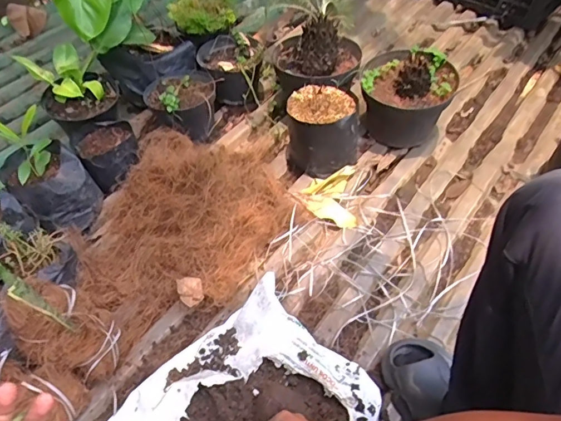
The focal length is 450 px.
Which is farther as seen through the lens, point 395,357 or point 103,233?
point 103,233

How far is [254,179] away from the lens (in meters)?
0.937

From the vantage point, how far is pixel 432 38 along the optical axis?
1.452 m

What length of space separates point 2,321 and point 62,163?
1.134 ft

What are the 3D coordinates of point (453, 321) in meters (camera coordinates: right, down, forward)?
(0.306, 0.196, 0.788)

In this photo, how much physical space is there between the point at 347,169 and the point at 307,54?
281mm

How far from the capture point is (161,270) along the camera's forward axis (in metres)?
0.818

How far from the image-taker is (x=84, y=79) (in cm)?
105.7

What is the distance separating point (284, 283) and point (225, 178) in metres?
0.231

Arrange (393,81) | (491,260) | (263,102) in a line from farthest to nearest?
(263,102), (393,81), (491,260)

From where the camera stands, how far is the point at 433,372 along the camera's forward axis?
2.257 feet

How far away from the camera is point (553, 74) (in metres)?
1.257

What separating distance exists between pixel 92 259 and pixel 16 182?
8.09 inches

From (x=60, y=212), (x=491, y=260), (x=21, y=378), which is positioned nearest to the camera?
(x=491, y=260)

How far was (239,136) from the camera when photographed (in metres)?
1.135

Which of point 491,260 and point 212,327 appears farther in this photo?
point 212,327

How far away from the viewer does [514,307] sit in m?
0.416

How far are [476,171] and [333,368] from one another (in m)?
0.590

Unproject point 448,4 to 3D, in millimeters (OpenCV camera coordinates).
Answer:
(551, -674, 1501)

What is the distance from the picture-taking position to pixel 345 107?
97.6 cm

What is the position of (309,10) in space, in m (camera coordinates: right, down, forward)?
(0.064, -0.450, 1.026)

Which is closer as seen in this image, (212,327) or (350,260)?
(212,327)

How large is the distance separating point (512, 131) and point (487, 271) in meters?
0.832
